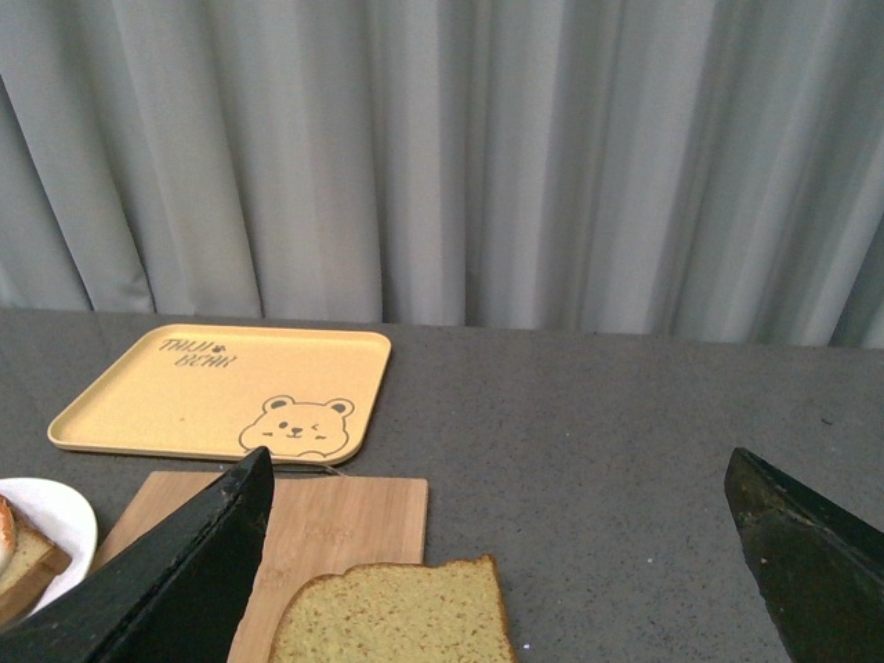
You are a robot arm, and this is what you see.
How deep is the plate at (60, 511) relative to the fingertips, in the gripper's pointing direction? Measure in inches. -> Around 8.5 inches to go.
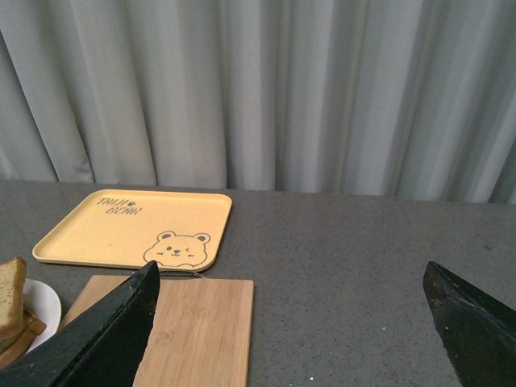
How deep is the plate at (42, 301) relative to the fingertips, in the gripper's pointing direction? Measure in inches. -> Around 8.4 inches to go.
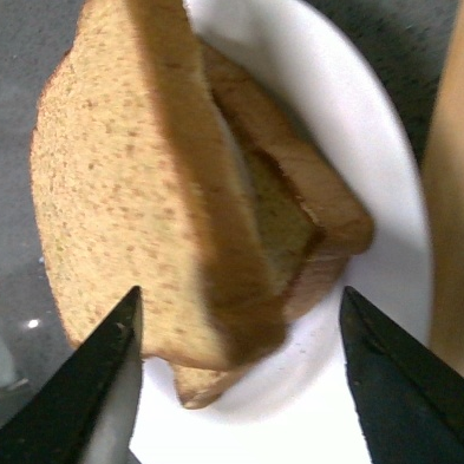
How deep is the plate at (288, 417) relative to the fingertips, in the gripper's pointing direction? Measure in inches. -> Around 0.6 inches to go.
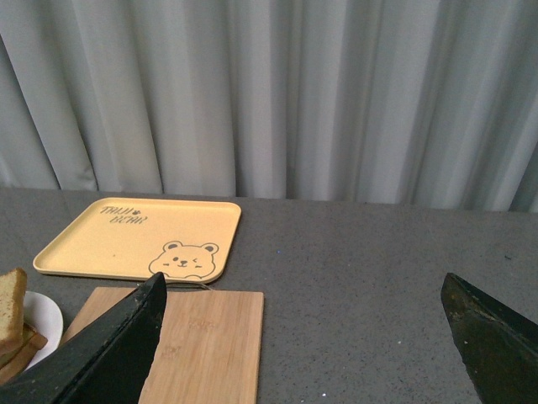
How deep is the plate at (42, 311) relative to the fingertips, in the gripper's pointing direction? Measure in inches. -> Around 8.6 inches to go.
